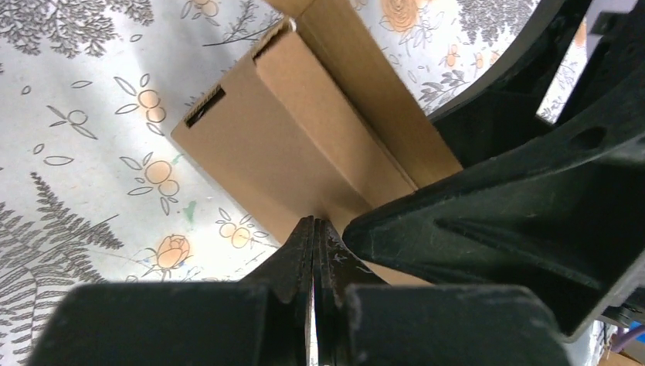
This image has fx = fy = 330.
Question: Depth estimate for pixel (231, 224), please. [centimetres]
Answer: Around 19.8 cm.

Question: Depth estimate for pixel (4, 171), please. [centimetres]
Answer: Around 13.7 cm.

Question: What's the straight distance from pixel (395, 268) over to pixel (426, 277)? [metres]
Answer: Around 0.012 m.

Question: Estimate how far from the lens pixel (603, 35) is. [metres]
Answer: Around 0.123 m.

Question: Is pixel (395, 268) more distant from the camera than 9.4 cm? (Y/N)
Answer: Y.

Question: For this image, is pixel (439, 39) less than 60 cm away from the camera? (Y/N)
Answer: Y.

